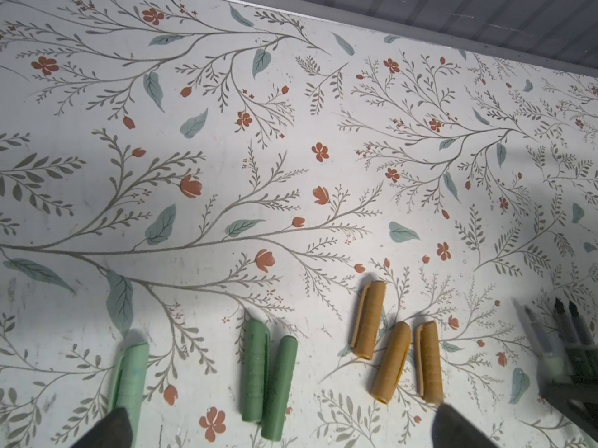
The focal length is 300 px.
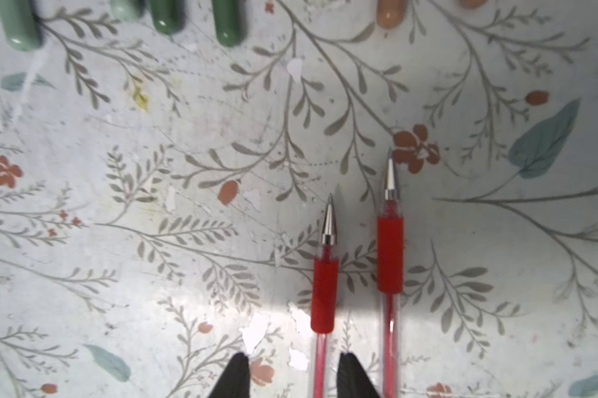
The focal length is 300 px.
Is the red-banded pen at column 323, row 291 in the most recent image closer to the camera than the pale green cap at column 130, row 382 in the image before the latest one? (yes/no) yes
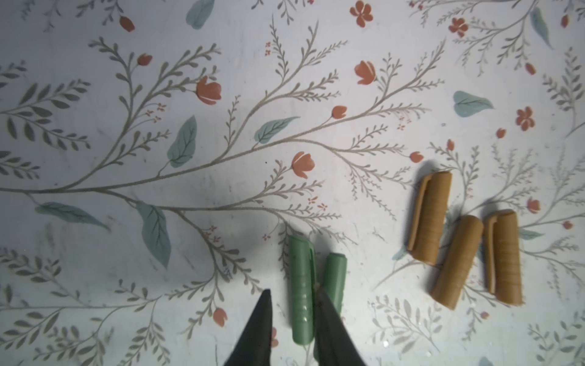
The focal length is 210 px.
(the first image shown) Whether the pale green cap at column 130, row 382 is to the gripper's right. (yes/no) no
